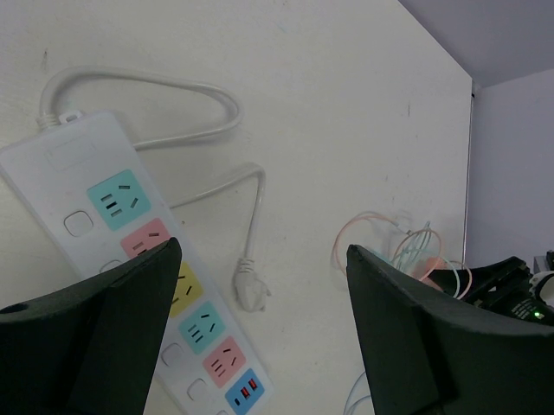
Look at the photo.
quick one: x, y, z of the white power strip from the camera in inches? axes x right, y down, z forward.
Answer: [-5.2, -0.9, 8.9]
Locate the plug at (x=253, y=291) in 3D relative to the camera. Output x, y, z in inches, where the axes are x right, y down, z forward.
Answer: [-0.9, 3.1, 12.9]
